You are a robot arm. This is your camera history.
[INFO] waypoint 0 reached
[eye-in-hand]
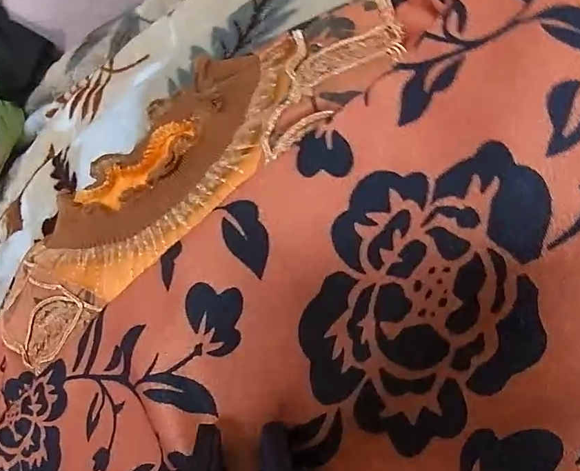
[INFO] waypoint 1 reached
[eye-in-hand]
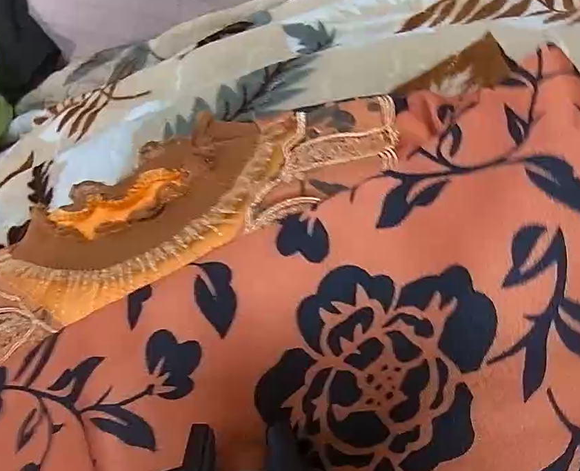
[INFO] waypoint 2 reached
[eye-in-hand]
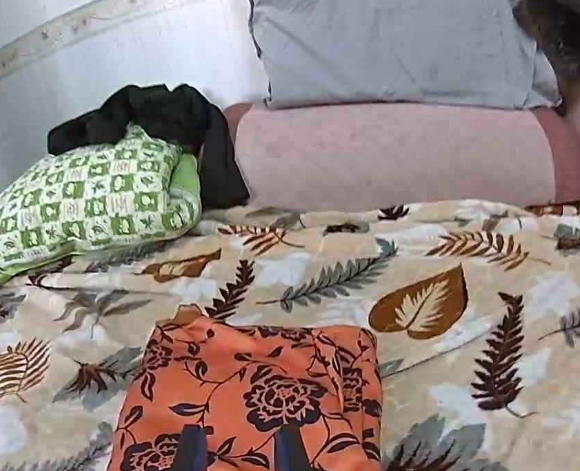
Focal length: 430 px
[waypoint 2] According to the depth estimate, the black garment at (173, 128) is 0.84 m from the camera.
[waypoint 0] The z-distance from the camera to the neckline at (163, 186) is 0.20 m.
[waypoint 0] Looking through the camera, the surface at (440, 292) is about 0.10 m away.
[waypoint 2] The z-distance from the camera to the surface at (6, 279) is 0.73 m.
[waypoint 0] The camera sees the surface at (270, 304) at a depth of 0.13 m.
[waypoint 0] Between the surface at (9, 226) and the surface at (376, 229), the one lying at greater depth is the surface at (9, 226).
